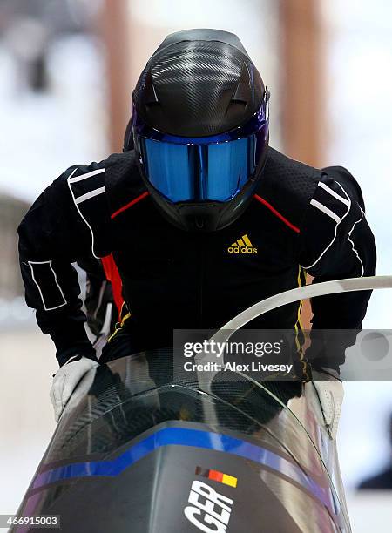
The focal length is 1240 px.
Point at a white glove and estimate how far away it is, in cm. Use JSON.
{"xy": [329, 398], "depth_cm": 209.6}
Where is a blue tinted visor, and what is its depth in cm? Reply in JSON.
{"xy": [199, 168], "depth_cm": 201.5}
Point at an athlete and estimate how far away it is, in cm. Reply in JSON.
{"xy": [193, 218], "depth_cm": 210.0}
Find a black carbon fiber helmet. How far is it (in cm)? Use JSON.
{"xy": [199, 127], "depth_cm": 200.8}
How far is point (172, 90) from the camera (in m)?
2.048
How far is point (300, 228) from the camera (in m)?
2.265
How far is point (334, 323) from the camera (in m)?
2.379
